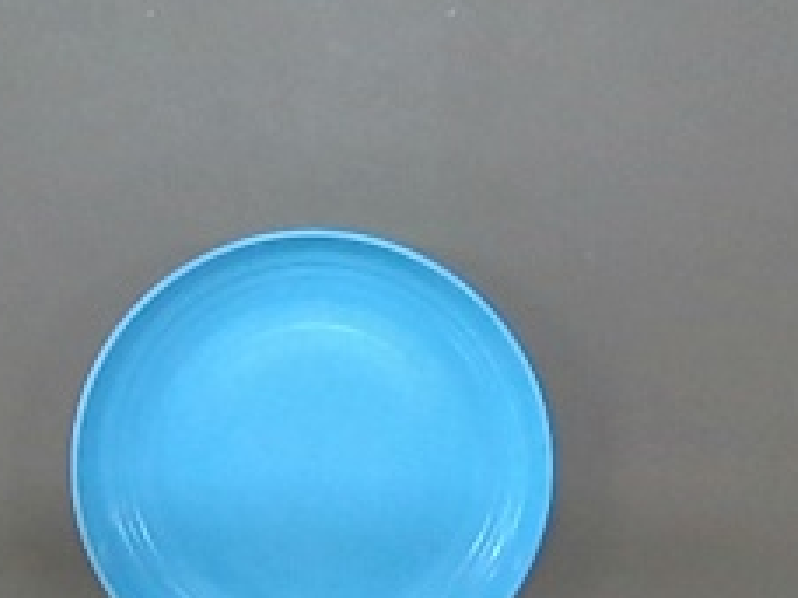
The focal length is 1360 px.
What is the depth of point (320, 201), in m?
0.57
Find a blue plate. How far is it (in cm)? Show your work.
Pixel: (313, 421)
Endpoints: (75, 466), (551, 466)
Span in the image = 551 - 75 = 476 px
Physical span ≈ 19.5 cm
Distance from the camera = focal length · physical span / span in the image = 1360 · 19.5 / 476 = 55.7 cm
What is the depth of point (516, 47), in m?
0.57
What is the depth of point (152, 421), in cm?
56.6
